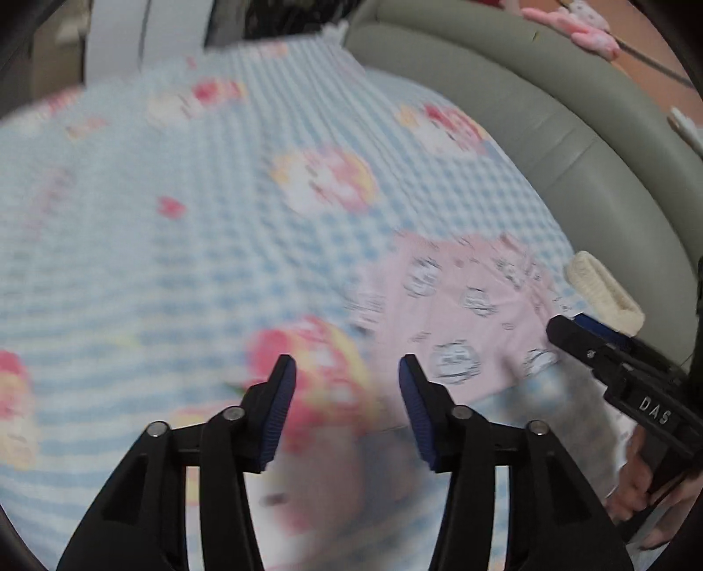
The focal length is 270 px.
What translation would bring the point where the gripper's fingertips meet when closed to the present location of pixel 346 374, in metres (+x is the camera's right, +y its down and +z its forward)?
(0.001, 0.030, 0.077)

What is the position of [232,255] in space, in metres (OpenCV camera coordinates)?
(-0.103, -0.034, 0.232)

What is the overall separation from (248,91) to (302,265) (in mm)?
354

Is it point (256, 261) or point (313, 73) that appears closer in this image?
point (256, 261)

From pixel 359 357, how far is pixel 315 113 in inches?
13.79

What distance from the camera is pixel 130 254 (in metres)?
0.192

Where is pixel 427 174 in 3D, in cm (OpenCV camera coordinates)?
(10.5, -14.9, 30.7)

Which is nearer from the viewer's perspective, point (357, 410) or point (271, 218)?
point (357, 410)

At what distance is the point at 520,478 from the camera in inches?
2.08

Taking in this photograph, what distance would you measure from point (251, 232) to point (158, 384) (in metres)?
0.165

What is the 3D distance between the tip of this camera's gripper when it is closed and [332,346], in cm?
8.8

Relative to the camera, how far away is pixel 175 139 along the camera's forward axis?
0.883 ft

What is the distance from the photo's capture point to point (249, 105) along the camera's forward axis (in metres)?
0.325

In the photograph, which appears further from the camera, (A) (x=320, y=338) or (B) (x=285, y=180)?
(B) (x=285, y=180)

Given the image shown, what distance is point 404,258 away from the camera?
26.0cm

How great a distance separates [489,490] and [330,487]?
147mm

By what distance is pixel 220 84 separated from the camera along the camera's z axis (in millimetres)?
338

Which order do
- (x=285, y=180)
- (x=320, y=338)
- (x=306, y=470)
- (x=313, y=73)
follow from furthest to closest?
1. (x=313, y=73)
2. (x=285, y=180)
3. (x=320, y=338)
4. (x=306, y=470)

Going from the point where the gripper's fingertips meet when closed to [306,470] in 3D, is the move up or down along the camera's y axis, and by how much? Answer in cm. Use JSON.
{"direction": "down", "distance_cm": 9.0}

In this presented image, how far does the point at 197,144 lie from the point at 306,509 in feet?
1.335

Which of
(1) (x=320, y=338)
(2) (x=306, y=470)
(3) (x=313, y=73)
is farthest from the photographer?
(3) (x=313, y=73)

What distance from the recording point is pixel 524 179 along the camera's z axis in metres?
0.340

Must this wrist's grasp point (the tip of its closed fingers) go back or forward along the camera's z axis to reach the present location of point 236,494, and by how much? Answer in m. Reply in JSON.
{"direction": "back", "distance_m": 0.083}

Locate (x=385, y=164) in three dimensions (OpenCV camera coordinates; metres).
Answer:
(0.050, -0.160, 0.308)

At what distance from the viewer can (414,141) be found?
1.090ft

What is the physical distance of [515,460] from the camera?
61 millimetres

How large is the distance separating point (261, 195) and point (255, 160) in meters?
0.061
